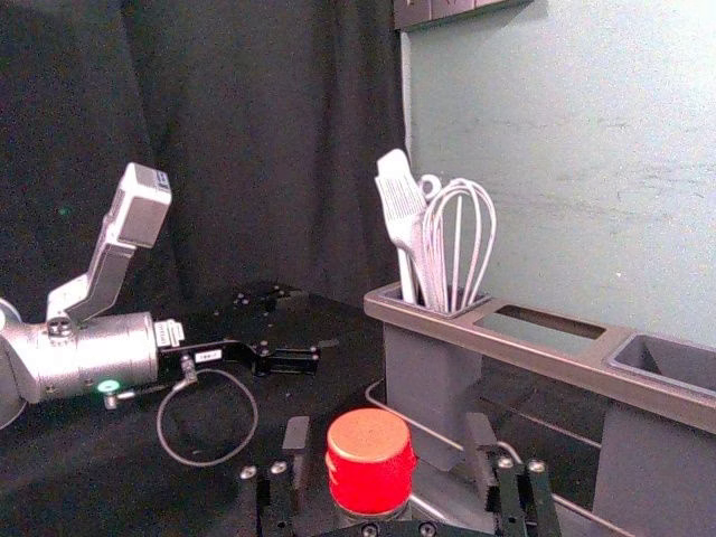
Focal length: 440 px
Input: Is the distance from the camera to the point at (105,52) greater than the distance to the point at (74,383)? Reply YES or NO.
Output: YES
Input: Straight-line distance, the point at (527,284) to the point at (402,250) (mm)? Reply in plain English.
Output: The 3D distance between the point at (527,284) and the point at (402,250) comes to 595 mm.
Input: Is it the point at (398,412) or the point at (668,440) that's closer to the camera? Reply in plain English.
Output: The nearer to the camera, of the point at (398,412) and the point at (668,440), is the point at (668,440).
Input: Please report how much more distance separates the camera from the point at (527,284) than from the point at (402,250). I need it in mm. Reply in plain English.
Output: Along the optical axis, the point at (527,284) lies beyond the point at (402,250) by 516 mm.
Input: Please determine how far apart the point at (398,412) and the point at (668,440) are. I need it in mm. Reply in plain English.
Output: The point at (398,412) and the point at (668,440) sit about 173 mm from each other.
